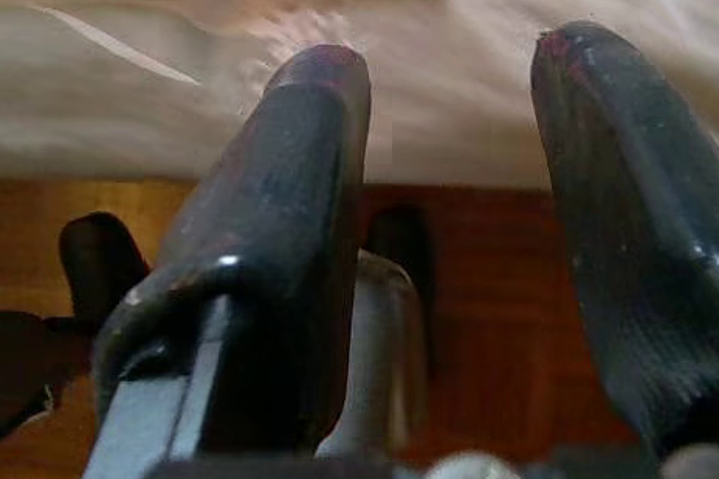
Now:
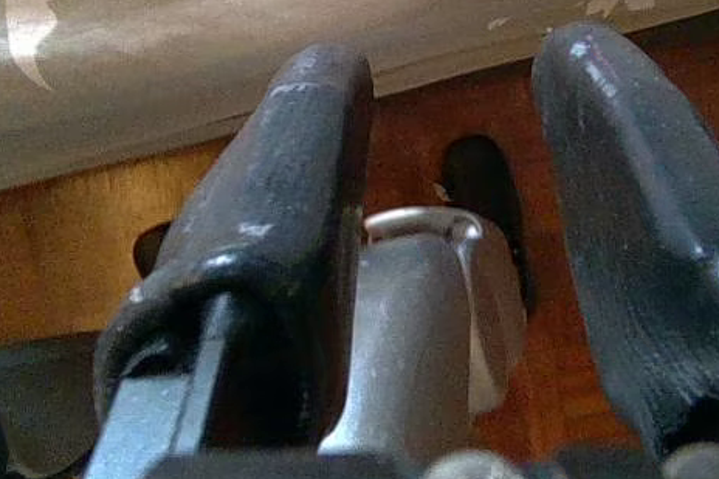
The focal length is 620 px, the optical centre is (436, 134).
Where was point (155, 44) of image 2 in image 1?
[38, 145]
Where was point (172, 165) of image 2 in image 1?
hidden
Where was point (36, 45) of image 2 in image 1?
out of view
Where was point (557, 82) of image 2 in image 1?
on the gripper
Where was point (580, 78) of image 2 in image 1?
on the gripper
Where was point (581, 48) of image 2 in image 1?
on the gripper
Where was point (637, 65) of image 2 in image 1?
on the gripper
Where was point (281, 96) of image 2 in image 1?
on the gripper
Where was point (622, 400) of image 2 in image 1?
on the gripper
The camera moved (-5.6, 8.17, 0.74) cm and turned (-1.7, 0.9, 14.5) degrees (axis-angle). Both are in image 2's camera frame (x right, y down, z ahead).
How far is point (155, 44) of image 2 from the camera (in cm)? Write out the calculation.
In image 1: (38, 145)
Lens distortion: small
Corrected for the turn = (38, 145) rotated by (1.7, -0.9, -14.5) degrees = (39, 228)
Disparity in y = 228 - 44 = 184 px
Pixels from centre = 228 - 134 = 94 px
Depth = (focal length * move down - pixels from centre * move ahead) / disparity = (620 * 8.17 - 94 * 0.74) / 184 = (5065.4 - 69.56) / 184 = 4995.84 / 184 = 27.2 cm
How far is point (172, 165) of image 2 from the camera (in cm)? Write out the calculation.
In image 1: hidden, so can't triangulate
Depth ~ 74.0 cm
